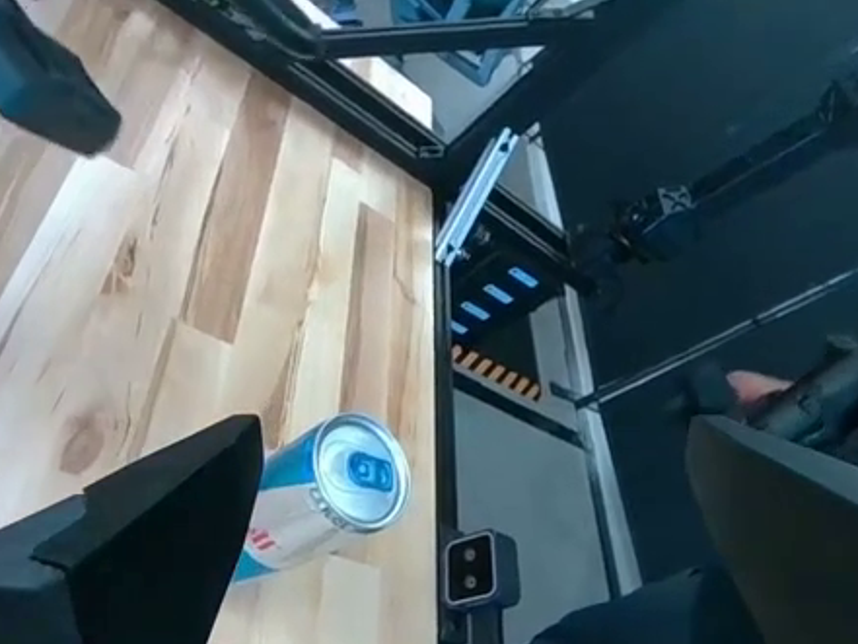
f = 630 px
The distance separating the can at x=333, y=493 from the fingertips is 16.5 centimeters.
